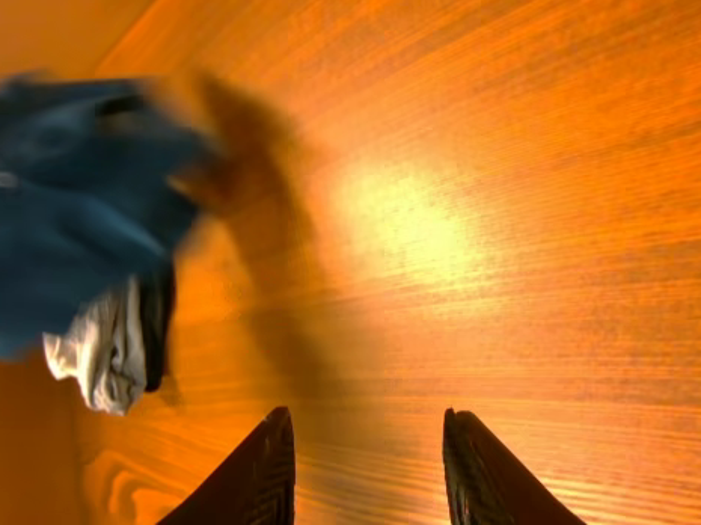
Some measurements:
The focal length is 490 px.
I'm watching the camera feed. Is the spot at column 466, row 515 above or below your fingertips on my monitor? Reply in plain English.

In the frame, the spot at column 466, row 515 is below the fingertips.

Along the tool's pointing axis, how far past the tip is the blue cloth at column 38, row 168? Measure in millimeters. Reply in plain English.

Ignoring sideways offset, the blue cloth is ahead of the fingertips along the gripper's axis by 280 mm.

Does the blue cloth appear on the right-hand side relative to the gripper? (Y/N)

N.

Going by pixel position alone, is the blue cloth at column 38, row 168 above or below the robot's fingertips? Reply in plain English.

The blue cloth at column 38, row 168 appears above the robot's fingertips in the image.

